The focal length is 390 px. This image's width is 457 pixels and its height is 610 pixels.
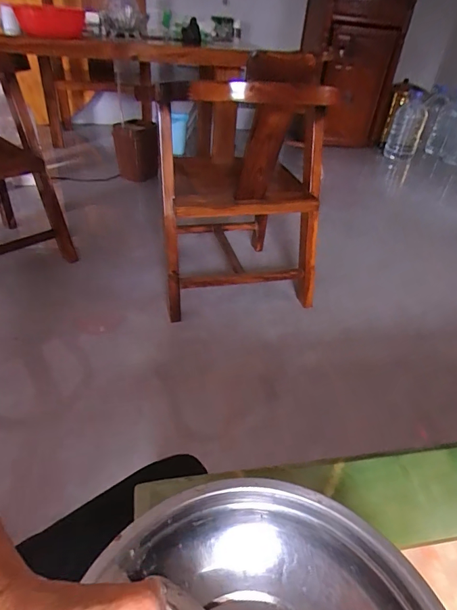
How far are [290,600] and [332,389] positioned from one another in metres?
0.924

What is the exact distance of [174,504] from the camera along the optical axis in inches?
12.12

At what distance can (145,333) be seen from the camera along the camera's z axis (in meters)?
1.294

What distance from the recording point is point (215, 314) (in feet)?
4.771

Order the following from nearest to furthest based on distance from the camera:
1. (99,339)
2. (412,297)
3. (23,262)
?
(99,339)
(412,297)
(23,262)

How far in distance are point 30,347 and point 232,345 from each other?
686mm

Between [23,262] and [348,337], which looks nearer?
[348,337]

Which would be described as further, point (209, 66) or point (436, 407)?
point (209, 66)

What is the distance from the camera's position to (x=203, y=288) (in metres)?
1.390

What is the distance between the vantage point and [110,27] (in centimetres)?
213.4

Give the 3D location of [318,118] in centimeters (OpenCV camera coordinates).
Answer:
(28.0, -57.7, 121.0)

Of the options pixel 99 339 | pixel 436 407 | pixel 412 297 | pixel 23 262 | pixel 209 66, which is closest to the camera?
pixel 436 407

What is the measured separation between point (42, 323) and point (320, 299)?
101.9 cm

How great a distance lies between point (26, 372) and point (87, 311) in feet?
0.936

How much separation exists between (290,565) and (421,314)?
132.3cm

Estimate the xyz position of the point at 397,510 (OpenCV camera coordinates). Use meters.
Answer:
(0.166, 0.203, 0.385)

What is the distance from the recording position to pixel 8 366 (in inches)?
52.67

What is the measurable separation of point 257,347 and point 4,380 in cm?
87.7

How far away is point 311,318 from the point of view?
144.9cm

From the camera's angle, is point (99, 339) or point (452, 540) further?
point (99, 339)

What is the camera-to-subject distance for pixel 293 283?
1445mm

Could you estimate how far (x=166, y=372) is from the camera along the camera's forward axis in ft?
4.172

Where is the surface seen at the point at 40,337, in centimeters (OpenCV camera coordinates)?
(-63.9, 10.9, 132.5)
